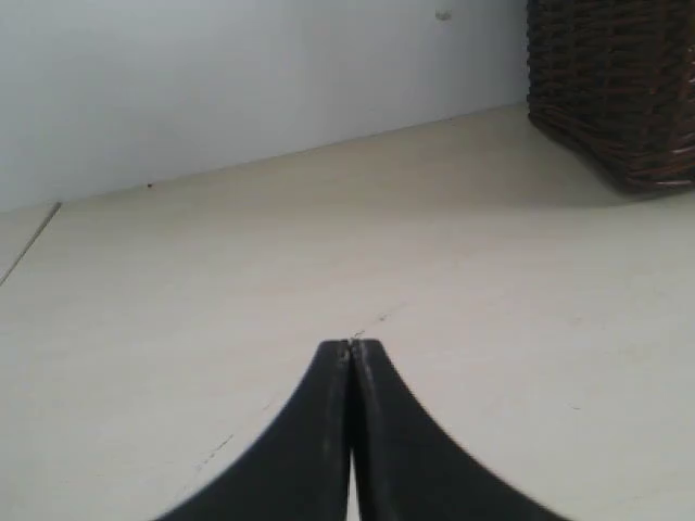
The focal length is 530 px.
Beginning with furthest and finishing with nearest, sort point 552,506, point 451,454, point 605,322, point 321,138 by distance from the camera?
point 321,138, point 605,322, point 552,506, point 451,454

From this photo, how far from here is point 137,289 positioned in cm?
49.9

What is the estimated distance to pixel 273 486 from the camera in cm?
6.5

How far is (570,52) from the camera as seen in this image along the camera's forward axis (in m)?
0.496

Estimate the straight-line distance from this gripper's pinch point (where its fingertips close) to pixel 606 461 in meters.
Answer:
0.220

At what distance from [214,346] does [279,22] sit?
1.264 feet

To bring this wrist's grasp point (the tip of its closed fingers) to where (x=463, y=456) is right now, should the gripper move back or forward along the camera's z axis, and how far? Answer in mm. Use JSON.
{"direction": "back", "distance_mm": 47}

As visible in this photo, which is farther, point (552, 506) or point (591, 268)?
point (591, 268)

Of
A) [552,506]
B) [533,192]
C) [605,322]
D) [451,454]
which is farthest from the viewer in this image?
[533,192]

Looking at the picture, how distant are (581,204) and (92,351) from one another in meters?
0.428

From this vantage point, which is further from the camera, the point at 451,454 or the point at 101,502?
the point at 101,502

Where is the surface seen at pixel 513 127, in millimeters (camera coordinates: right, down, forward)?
(196, -128, 629)

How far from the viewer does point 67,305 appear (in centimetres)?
49.9

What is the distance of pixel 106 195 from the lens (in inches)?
27.50

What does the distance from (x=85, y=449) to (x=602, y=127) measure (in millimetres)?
478

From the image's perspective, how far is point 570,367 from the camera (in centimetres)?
32.8

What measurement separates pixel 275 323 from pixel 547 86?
1.226ft

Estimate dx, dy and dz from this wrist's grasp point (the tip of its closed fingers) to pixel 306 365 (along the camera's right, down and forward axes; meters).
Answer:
(-0.029, 0.058, 0.254)

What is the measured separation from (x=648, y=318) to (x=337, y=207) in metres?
0.300

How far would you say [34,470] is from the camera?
34.5 centimetres

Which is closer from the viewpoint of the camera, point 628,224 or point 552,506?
point 552,506

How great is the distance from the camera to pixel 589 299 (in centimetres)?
37.2

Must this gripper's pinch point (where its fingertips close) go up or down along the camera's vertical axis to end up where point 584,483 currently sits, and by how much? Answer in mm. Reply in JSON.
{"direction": "down", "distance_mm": 91}

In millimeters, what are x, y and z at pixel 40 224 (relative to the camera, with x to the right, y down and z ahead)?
(-375, -15, 664)

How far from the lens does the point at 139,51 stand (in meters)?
0.614

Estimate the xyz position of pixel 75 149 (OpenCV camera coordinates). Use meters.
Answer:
(-0.336, -0.109, 0.672)

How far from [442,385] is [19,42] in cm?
58.3
